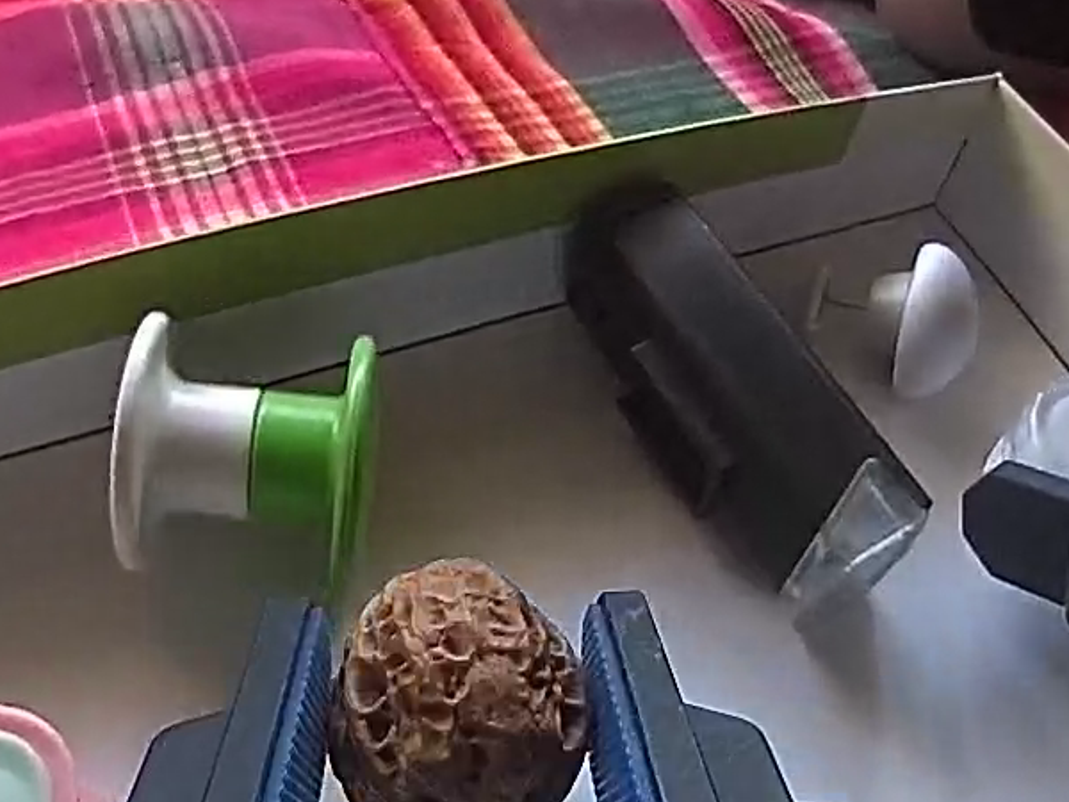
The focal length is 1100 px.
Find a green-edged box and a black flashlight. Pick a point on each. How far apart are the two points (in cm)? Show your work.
Green-edged box: pixel (132, 305), depth ≈ 14.5 cm
Black flashlight: pixel (729, 412), depth ≈ 14.7 cm
Offset in the image plane ≈ 8.2 cm
Depth offset = 14.7 - 14.5 = 0.2 cm
Distance = sqrt(offset in the image plane^2 + depth offset^2) = sqrt(8.2^2 + 0.2^2) = 8.2 cm
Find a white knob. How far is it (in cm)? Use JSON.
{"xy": [925, 323], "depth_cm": 16.7}
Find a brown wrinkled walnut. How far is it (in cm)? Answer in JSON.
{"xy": [462, 728], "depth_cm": 10.2}
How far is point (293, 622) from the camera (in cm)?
11.2
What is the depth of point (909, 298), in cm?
16.7
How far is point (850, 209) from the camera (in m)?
0.200
